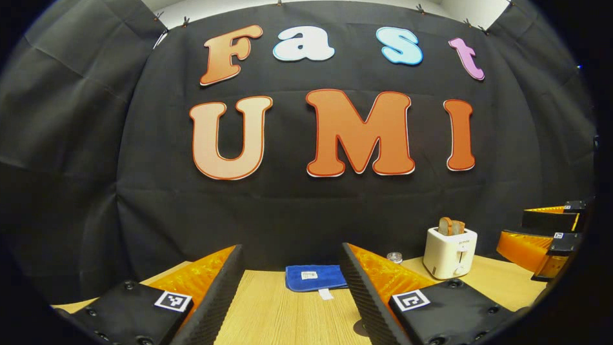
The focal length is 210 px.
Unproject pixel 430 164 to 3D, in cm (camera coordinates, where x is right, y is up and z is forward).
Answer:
(40.6, 2.2, 58.9)

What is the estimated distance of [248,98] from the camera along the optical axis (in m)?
0.639

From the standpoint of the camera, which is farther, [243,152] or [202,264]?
[243,152]

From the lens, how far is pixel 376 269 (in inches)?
4.41

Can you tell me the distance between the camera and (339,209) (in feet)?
2.072

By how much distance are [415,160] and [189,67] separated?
0.975m

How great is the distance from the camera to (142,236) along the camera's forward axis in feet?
1.908

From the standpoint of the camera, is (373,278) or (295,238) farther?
(295,238)

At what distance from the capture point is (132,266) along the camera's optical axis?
0.555 meters

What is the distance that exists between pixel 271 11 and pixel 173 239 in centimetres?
124.2

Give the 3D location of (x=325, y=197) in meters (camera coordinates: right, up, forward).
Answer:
(0.059, -0.089, 0.632)

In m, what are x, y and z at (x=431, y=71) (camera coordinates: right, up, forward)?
(0.511, 0.439, 0.617)

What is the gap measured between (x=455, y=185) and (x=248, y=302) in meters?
0.761

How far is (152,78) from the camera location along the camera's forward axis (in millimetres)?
622

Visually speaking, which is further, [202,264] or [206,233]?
[206,233]

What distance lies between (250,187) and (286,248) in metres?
0.261

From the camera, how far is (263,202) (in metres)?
0.639

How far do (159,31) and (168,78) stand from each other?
51.8cm

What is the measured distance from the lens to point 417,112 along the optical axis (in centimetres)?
60.4

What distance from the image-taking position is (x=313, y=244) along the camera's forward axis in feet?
2.115

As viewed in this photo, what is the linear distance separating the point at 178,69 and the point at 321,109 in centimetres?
66.4
